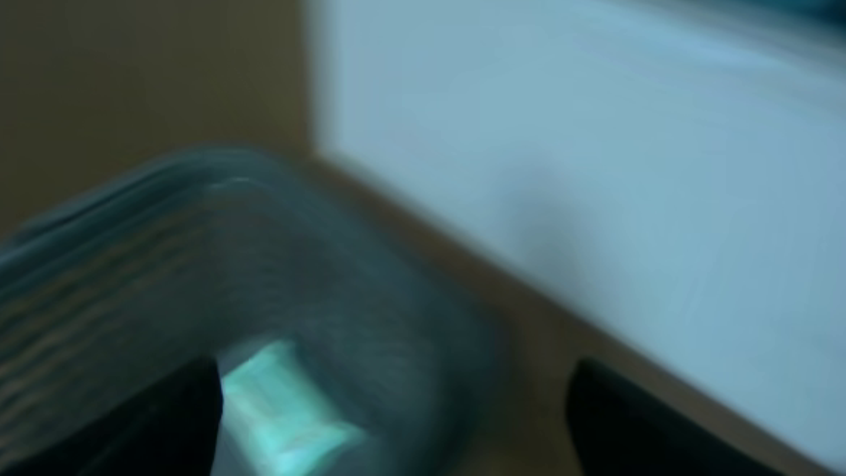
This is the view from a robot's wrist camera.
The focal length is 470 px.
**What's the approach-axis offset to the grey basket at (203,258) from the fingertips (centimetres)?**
Around 29.8 cm

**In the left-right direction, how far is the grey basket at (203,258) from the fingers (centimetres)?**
Left by 17.2 cm

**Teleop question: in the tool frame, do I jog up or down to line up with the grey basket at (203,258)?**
Down

